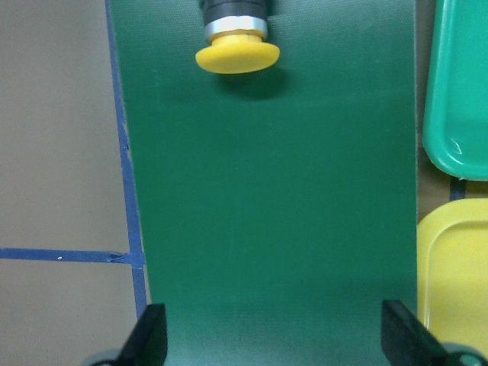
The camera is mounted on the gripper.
How far left or right, up or down, and forward or back must the fingertips move to reach the belt @ 268,197?
0.000 m to the left; 0.048 m up; 0.033 m forward
Please say distance from gripper finger tip until the yellow button @ 235,49.
approximately 0.118 m
